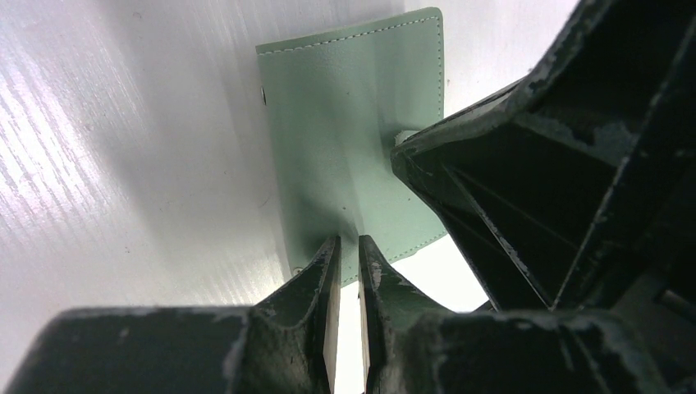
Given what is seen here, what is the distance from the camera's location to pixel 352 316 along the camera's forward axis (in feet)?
0.607

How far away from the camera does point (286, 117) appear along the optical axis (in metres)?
0.127

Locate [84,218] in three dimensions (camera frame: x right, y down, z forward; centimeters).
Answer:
(-8.3, 0.6, 10.8)

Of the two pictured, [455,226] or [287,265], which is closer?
[455,226]

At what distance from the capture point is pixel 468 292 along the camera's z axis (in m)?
0.236

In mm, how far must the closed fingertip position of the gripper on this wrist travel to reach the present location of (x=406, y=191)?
37

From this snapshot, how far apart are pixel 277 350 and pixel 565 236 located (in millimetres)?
66

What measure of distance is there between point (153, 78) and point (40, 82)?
0.088 ft

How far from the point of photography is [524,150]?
0.074 m

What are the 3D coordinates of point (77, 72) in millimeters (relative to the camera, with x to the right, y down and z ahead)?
(-76, -35, 97)

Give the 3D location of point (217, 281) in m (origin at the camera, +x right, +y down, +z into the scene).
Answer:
(-0.053, 0.033, 0.138)

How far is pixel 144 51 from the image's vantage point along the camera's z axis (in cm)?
10.3

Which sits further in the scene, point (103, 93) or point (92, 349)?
point (103, 93)

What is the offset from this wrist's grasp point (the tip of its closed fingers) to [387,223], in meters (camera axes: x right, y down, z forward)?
(0.018, -0.007, 0.016)

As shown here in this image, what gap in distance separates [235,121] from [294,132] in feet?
0.068

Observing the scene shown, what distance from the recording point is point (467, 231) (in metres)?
0.111

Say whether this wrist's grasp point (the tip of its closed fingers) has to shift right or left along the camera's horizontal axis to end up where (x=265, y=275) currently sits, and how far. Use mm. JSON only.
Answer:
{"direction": "left", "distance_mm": 35}

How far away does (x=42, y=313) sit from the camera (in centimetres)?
11.0

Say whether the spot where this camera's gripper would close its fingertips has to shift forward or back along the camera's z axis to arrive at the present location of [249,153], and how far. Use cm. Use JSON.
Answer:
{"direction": "back", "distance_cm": 2.0}

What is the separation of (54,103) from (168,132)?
0.029m

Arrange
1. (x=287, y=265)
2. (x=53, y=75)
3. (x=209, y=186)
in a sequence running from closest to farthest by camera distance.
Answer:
(x=53, y=75), (x=209, y=186), (x=287, y=265)

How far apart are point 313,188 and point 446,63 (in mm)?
88

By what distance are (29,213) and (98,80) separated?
4.3 centimetres

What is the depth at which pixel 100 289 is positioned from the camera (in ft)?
0.383

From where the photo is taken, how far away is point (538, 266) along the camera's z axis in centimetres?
8.2

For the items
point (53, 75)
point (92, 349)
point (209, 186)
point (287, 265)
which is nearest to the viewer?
point (92, 349)
